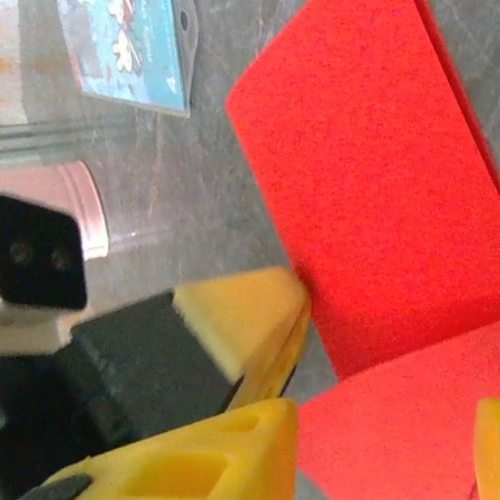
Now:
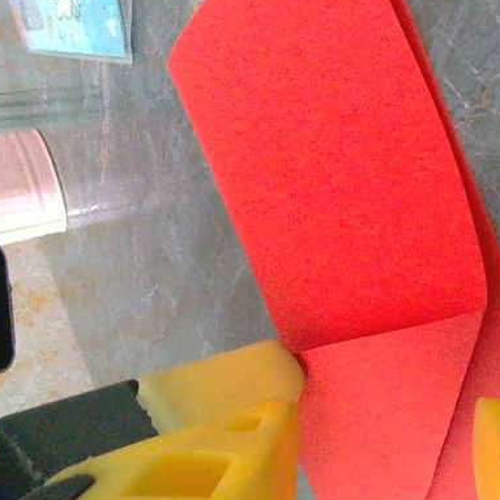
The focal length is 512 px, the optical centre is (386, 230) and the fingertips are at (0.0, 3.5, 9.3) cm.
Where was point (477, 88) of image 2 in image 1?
out of view
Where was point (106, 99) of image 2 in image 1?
[159, 143]
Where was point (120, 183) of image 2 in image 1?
[168, 218]
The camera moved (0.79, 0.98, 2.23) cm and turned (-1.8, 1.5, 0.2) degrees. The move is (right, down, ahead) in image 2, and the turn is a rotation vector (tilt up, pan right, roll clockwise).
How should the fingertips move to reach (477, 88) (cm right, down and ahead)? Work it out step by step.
Match in image 1: out of view, so can't triangulate
Depth by eye ~ 9.5 cm
Right of the camera = (x - centre x) * depth / focal length = (477 - 386) * 9.5 / 512 = 1.7 cm
Down from the camera = (y - centre y) * depth / focal length = (88 - 230) * 9.5 / 512 = -2.6 cm
Offset = (right, down, depth) - fingertips = (1.7, -2.6, 9.5) - (0.0, 3.5, 9.3) = (1.7, -6.1, 0.2) cm
Would closing now pinch that exact spot? no
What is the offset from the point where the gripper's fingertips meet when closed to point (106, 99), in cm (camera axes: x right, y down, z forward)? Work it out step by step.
Match in image 1: (159, 143)
Lens distortion: small
Corrected for the turn = (159, 143) rotated by (1.8, -1.5, -0.2) degrees = (141, 126)
Shift in x = 141 - 106 = 35 px
Pixels from centre = 141 - 386 = -245 px
Depth = (focal length * move right - pixels from centre * move ahead) / shift = (512 * 0.79 - (-245) * 2.23) / 35 = (404.48 - (-546.35)) / 35 = 950.83 / 35 = 27.2 cm
Right of the camera ~ -15.1 cm
Down from the camera ~ -7.0 cm
Offset = (right, down, depth) - fingertips = (-15.1, -7.0, 27.2) - (0.0, 3.5, 9.3) = (-15.1, -10.5, 17.9) cm
Would closing now pinch that exact spot? no
